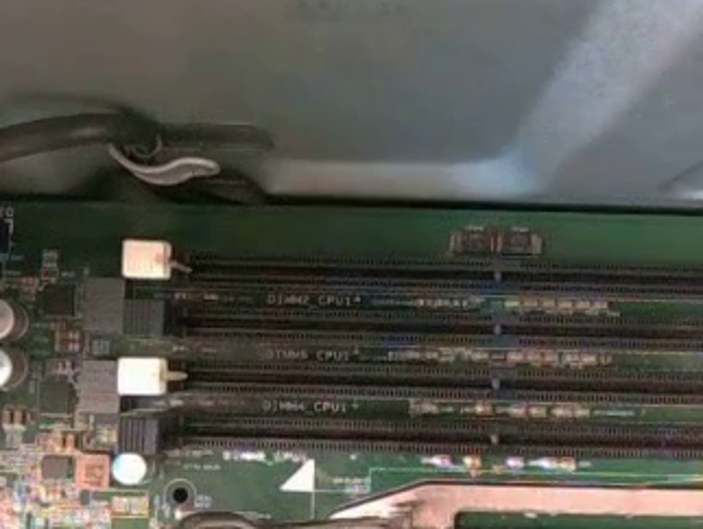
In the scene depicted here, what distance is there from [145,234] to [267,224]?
0.079ft

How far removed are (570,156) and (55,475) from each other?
0.111 metres

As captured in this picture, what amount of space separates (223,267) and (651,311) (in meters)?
0.082

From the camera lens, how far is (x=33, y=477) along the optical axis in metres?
0.165

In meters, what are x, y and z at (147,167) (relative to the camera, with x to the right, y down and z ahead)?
(-0.034, -0.016, 0.146)

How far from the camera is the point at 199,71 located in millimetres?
116

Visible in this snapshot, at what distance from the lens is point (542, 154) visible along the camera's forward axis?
0.140m

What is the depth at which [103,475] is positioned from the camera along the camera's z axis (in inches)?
6.38

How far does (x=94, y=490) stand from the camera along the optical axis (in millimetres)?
164

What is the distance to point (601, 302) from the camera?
164 millimetres

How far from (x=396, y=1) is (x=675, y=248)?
98 millimetres

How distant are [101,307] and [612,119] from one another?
0.098 meters

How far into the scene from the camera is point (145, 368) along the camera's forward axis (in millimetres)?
147

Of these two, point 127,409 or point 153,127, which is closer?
point 153,127

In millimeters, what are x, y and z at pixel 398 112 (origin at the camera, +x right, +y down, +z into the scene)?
(7, -22, 131)

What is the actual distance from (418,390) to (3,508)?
3.28 inches

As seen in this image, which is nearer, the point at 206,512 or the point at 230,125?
the point at 230,125

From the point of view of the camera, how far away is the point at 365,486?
16.3cm

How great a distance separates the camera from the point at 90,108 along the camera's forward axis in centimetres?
13.0

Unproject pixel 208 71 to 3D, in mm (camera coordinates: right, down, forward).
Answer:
(-19, -25, 115)
